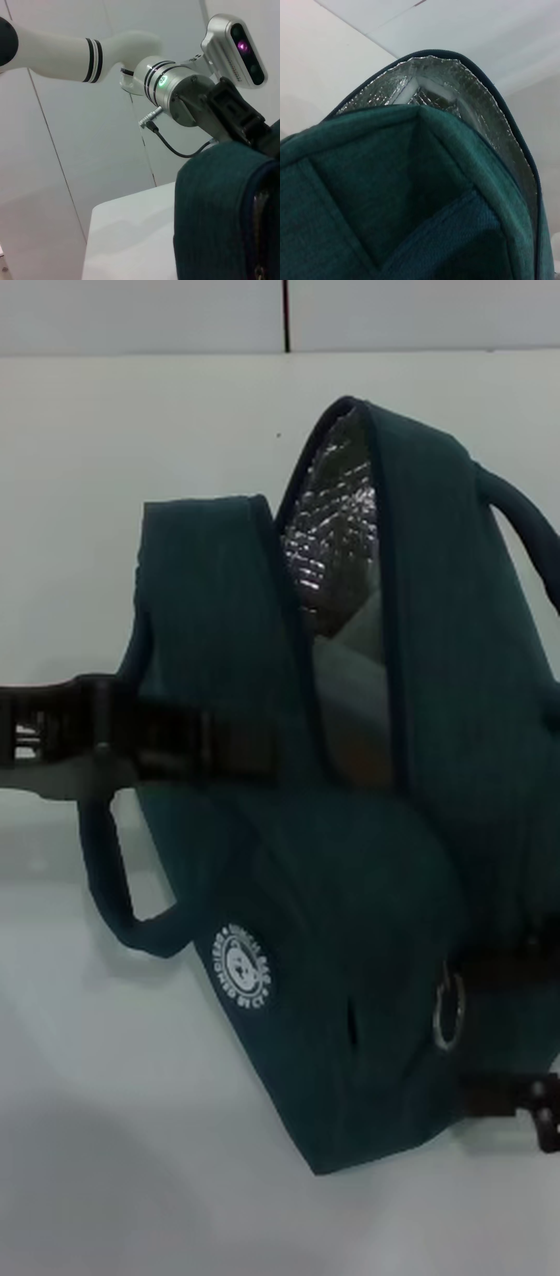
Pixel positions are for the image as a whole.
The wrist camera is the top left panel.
Question: Distance of the spot at (92, 102) relative to the spot at (198, 19)?
[A] 91 cm
[B] 55 cm
Answer: [B] 55 cm

Question: The spot at (123, 72) is how far from the camera?
[A] 24 cm
[B] 51 cm
[C] 111 cm
[D] 241 cm
Answer: [B] 51 cm

Question: What's the length of the vector from the spot at (100, 124) to the spot at (14, 171)?
[A] 75 cm
[B] 43 cm
[C] 14 cm
[D] 25 cm
Answer: [B] 43 cm

Question: Distance from the spot at (125, 61) to the spot at (90, 64)?
[A] 3 cm
[B] 17 cm
[C] 5 cm
[D] 9 cm
Answer: [C] 5 cm

Question: How far back from the lens is the spot at (14, 171)?
[A] 42 cm
[B] 303 cm
[C] 157 cm
[D] 82 cm
Answer: [C] 157 cm

